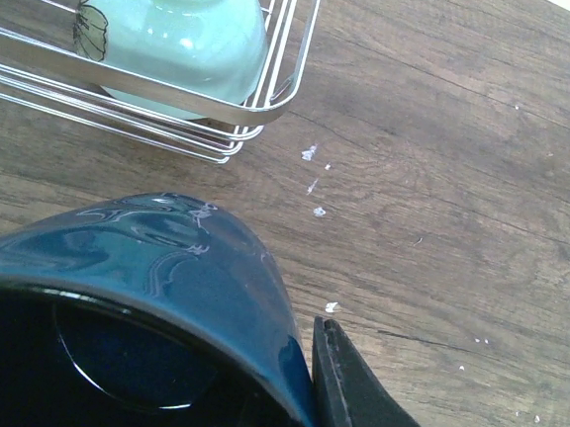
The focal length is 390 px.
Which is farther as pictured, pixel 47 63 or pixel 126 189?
pixel 126 189

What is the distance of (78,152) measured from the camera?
24.0cm

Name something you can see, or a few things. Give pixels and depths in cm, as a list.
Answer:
- small mint-green bowl (175, 27): 19.5 cm

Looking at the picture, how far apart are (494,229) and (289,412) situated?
0.30 m

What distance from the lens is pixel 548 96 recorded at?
385 mm

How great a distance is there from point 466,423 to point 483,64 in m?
0.32

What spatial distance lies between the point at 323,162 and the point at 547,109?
0.853 ft

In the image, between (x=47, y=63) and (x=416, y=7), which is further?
(x=416, y=7)

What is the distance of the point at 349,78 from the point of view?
1.040 feet

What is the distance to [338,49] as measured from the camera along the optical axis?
32.2 centimetres

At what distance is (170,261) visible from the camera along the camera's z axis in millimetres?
84

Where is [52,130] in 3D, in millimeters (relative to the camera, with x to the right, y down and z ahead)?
(-145, -52, 239)

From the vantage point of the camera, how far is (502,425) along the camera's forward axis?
0.27 metres

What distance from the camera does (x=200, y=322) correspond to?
67mm

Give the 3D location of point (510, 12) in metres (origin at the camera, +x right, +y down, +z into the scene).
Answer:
(0.242, -0.217, 0.405)

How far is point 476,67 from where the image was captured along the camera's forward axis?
0.37 metres
